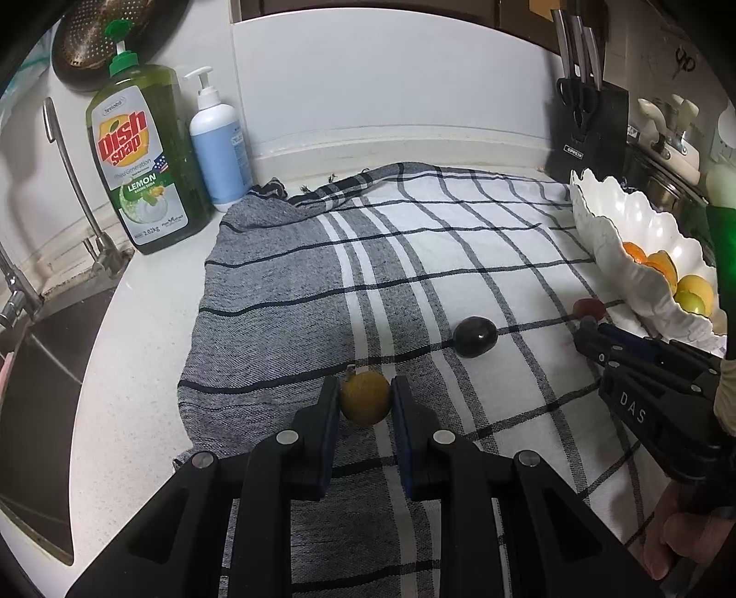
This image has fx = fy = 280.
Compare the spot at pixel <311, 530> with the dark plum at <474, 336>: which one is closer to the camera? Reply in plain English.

The spot at pixel <311, 530>, it seems.

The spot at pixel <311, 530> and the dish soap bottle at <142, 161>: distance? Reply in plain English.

About 33.6 cm.

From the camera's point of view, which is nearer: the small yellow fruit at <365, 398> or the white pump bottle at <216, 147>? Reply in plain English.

Pretty sure it's the small yellow fruit.

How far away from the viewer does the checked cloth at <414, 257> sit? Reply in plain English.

It's roughly 23.4 cm from the lens.

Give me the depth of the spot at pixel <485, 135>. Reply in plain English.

Maybe 37.0 cm.

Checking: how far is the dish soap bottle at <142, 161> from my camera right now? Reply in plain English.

It's about 18.9 cm away.

